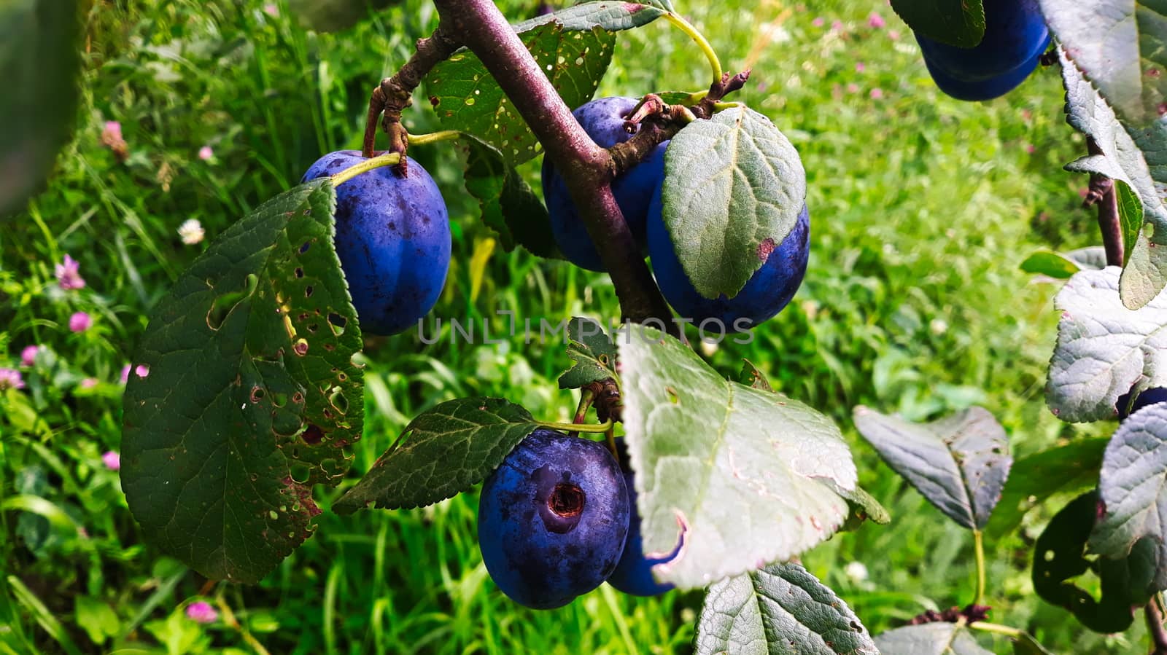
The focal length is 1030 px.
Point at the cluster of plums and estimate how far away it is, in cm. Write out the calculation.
Pixel: (659, 239)
Opposite edges: (545, 159), (781, 309)
Apparent size = sqrt((781 - 545)**2 + (309 - 159)**2) = 280 px
Actual size ~ 6.8 cm
Depth = focal length * actual size / apparent size = 1030 * 6.8 / 280 = 25.0 cm
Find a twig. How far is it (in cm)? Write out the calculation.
Pixel: (404, 92)
Opposite edges: (365, 157), (443, 25)
Apparent size = sqrt((443 - 365)**2 + (157 - 25)**2) = 153 px
Actual size ~ 3.5 cm
Depth = focal length * actual size / apparent size = 1030 * 3.5 / 153 = 23.6 cm
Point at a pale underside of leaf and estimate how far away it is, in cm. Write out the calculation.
Pixel: (725, 466)
Opposite edges: (620, 355), (807, 548)
Apparent size = sqrt((807 - 620)**2 + (548 - 355)**2) = 269 px
Actual size ~ 4.8 cm
Depth = focal length * actual size / apparent size = 1030 * 4.8 / 269 = 18.4 cm
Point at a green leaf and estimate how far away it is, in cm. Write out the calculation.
Pixel: (244, 392)
Opposite edges: (198, 570), (300, 186)
Apparent size = sqrt((300 - 198)**2 + (570 - 186)**2) = 397 px
Actual size ~ 8.8 cm
Depth = focal length * actual size / apparent size = 1030 * 8.8 / 397 = 22.8 cm
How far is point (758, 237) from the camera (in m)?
0.224
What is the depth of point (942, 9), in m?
0.230
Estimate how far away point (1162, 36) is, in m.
0.171
